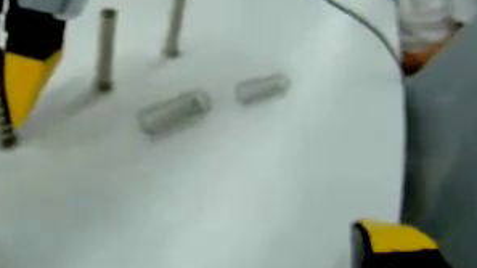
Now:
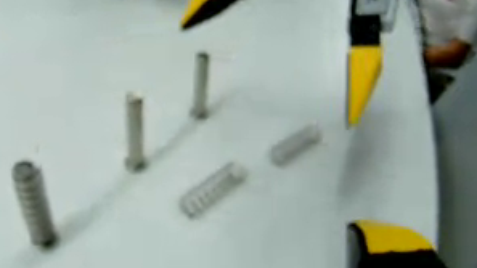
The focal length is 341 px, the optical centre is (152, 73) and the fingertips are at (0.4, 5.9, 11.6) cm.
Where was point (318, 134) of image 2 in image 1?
[287, 83]
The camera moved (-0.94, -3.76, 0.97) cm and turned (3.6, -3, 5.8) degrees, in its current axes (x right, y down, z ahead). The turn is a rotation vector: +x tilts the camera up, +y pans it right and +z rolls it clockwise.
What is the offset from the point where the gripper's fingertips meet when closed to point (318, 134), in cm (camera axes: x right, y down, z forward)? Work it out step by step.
Same point in image 1: (287, 83)
Lens distortion: too large to triangulate
Depth by eye ≈ 25.5 cm
Right of the camera ≈ 13.7 cm
Down from the camera ≈ 5.0 cm
Offset = (right, down, depth) − fingertips = (13.7, 5.0, 25.5) − (0.4, 5.9, 11.6) = (13.3, -0.9, 13.9) cm
Between the fingers? no
